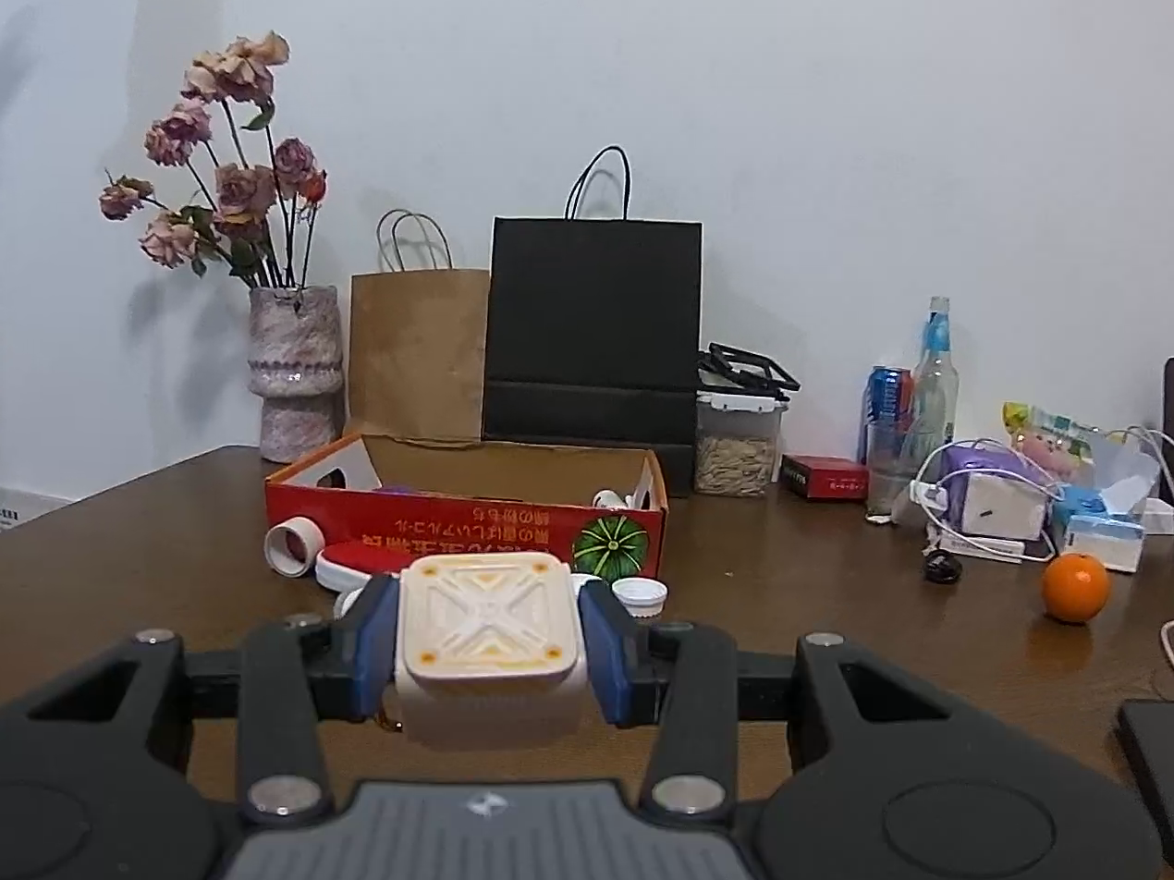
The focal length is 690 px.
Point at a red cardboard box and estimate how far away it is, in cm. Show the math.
Location: (521, 507)
Opposite edges: (266, 496), (665, 517)
Apparent size = sqrt((665 - 266)^2 + (517 - 496)^2) = 400 px
Actual size ≈ 32.7 cm
Distance from the camera = focal length * actual size / apparent size = 690 * 32.7 / 400 = 56.4 cm
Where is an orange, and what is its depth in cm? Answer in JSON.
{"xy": [1066, 600], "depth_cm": 40.1}
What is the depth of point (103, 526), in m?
0.63
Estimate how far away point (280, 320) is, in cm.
87.4
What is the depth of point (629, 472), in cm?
73.2
